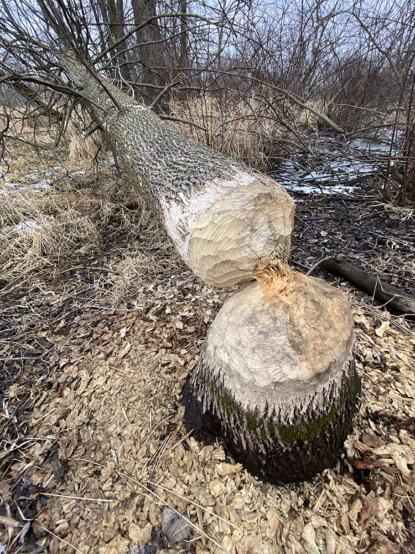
Checking the beaver-chewed stump located at [278, 377] against the fallen log located at [194, 189], the farther from the camera turns out to be the fallen log.
The estimated depth of the spot at [296, 287] from the camera is 1.078m.
From the viewpoint of this photo, the spot at [301, 415] is 1.051m away.
The camera sees the spot at [229, 229] at a depth of 1.017m.
